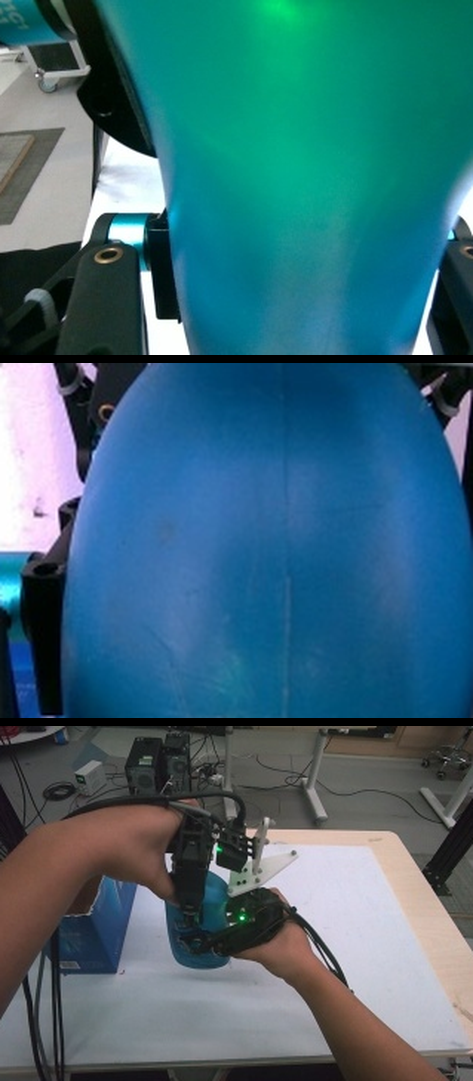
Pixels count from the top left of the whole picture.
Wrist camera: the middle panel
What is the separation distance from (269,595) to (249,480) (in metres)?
0.016

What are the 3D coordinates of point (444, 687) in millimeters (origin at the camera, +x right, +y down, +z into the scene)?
(28, 20, 70)

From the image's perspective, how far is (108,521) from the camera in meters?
0.070

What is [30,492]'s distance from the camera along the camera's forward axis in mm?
291

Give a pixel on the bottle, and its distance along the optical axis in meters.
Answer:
[269, 575], 0.066 meters

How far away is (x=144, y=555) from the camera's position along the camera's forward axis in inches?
2.65

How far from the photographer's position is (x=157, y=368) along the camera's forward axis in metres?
0.077

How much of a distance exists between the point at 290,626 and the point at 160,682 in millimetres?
19

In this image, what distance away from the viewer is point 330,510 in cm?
6.8

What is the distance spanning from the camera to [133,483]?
0.070m

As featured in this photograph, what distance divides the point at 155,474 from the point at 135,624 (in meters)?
0.021

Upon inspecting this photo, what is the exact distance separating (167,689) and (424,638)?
1.39 inches

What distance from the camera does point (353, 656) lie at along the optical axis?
0.217 ft

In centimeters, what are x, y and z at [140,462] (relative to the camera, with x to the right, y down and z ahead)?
(-1.4, -1.1, 7.1)

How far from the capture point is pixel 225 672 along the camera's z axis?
6.5 centimetres
